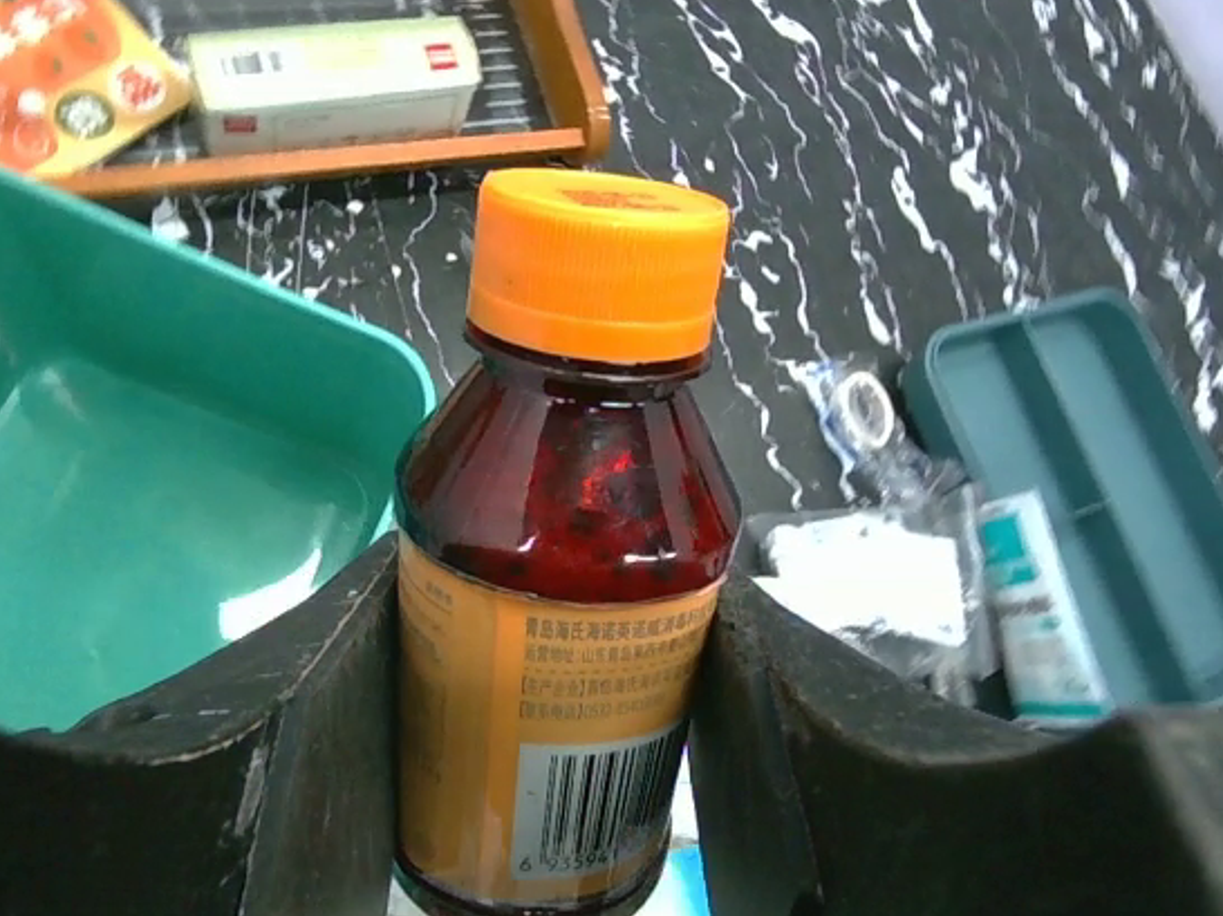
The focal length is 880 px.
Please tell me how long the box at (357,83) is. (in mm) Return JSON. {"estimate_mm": 112}
